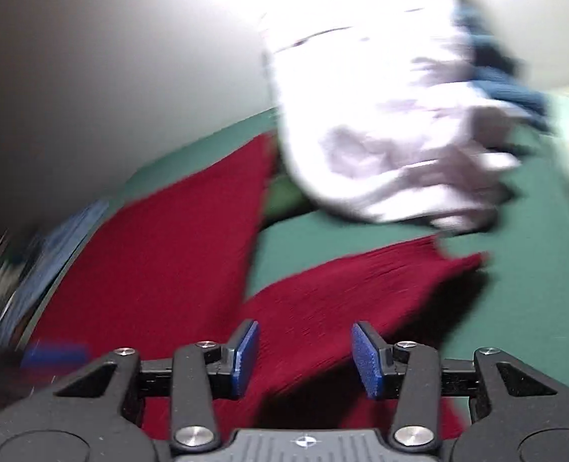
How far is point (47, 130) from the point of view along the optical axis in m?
0.876

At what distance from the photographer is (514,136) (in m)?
0.293

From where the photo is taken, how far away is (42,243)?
0.895 meters

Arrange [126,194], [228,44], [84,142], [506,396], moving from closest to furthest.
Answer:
[506,396] < [228,44] < [126,194] < [84,142]

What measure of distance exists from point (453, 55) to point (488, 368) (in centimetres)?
36.2

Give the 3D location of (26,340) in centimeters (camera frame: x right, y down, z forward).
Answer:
(-42.4, 17.4, 48.4)

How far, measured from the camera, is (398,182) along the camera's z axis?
0.976ft

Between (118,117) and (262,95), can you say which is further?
(118,117)

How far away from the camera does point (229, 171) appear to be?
1.627ft

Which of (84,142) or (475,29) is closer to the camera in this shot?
(475,29)

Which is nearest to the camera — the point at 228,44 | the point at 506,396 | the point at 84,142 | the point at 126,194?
the point at 506,396

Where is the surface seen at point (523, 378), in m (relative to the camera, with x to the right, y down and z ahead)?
(0.056, 0.035, 0.070)

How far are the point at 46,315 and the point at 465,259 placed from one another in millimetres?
572

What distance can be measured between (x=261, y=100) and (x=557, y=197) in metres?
0.582

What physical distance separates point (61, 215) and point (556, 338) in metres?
1.329

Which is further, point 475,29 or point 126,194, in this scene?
point 126,194

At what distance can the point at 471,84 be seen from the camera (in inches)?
13.69

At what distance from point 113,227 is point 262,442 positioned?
616 mm

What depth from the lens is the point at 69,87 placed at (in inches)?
30.21

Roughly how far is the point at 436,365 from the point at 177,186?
555mm

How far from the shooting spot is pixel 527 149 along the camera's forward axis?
0.899 feet

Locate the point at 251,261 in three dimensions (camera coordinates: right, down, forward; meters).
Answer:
(-0.031, 0.028, 0.346)

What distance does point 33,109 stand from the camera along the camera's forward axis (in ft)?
2.742
